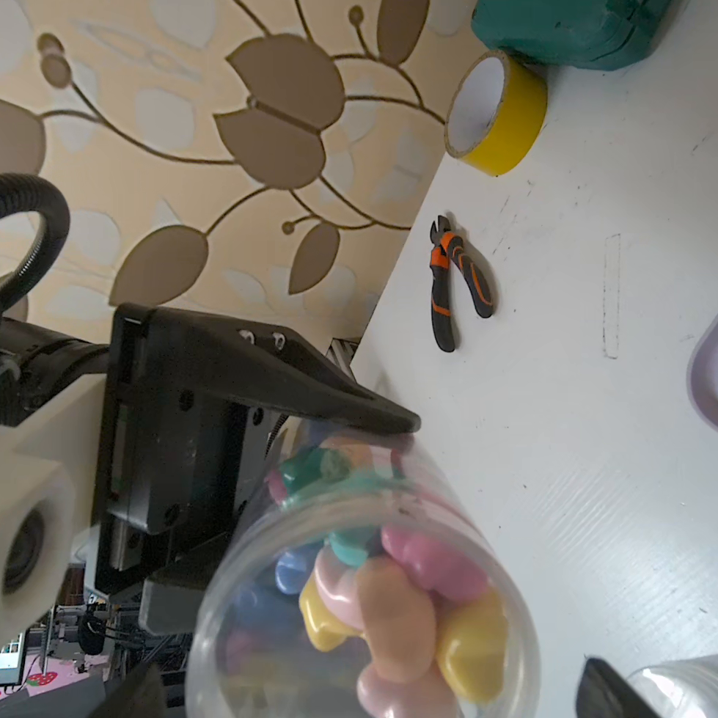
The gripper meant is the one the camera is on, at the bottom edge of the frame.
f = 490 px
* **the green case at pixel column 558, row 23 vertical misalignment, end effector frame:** 6.5 inches up
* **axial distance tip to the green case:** 15.3 inches
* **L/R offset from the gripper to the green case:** 5.8 inches right
